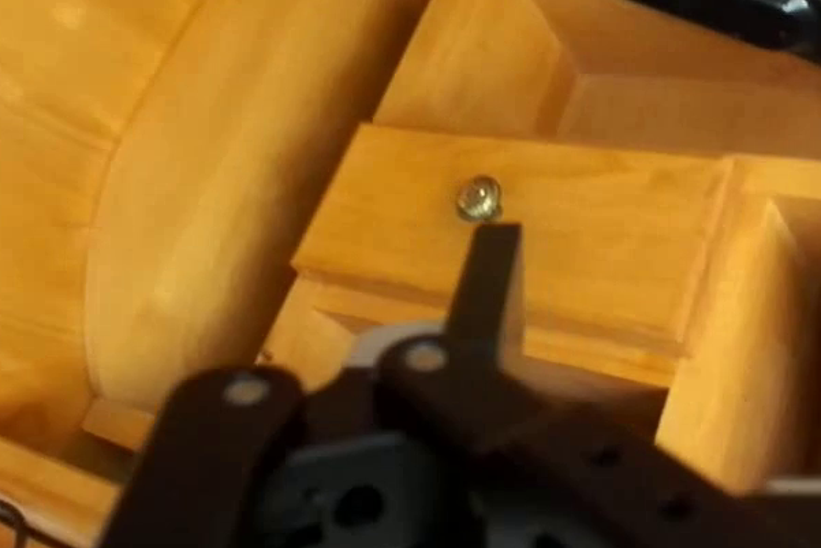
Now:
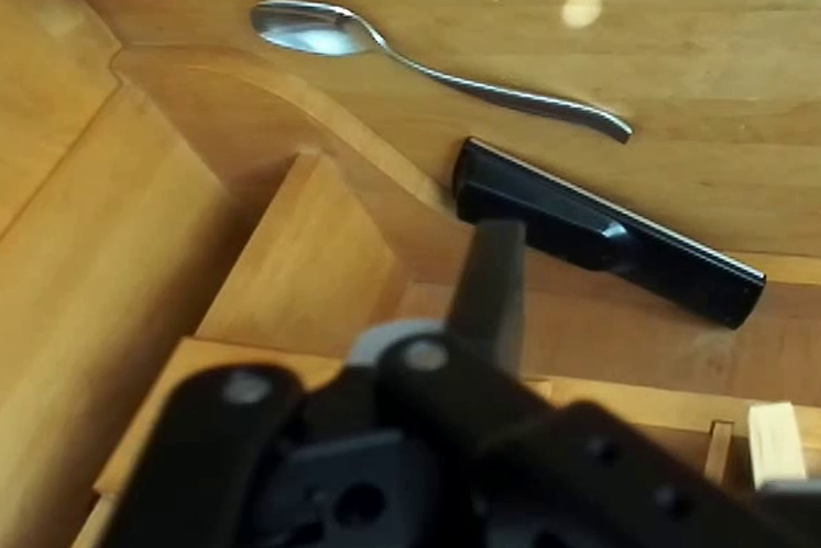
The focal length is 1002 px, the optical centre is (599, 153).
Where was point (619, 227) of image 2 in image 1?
[800, 1]
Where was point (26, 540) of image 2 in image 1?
[237, 313]
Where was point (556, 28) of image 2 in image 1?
out of view
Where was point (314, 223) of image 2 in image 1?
[480, 9]
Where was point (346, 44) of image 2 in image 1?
out of view
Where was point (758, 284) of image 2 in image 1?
out of view
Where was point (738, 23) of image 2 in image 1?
out of view
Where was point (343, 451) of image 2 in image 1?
on the gripper
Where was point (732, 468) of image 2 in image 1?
out of view
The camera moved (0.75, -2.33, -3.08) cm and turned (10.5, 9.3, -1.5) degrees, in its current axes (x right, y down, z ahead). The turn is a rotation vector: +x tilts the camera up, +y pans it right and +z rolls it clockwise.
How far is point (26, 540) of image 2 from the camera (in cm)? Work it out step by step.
Same point in image 1: (237, 313)
Lens distortion: small
With the camera's turn undone = (237, 313) rotated by (-10.5, -9.3, 1.5) degrees = (8, 518)
Shift in y = 518 - 540 = -22 px
Pixels from centre = 518 - 153 = 365 px
Depth = (focal length * move down - pixels from centre * move ahead) / shift = (1002 * (-2.33) - 365 * (-3.08)) / (-22) = (-2334.66 - (-1124.2)) / (-22) = -1210.46 / (-22) = 55.0 cm
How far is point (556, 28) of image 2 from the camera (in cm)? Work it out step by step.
Same point in image 1: out of view, so can't triangulate
Depth by eye ≈ 49.6 cm
